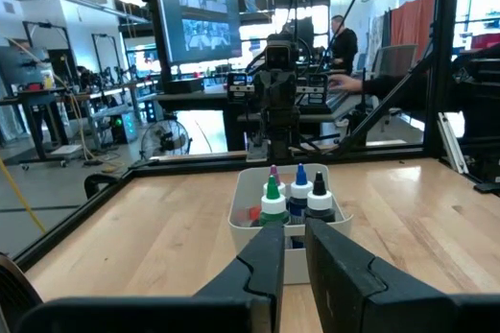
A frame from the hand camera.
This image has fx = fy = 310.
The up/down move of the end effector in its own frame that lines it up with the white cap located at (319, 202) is 9.0 centimetres down.
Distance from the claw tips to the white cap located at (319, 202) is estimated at 23.7 centimetres.
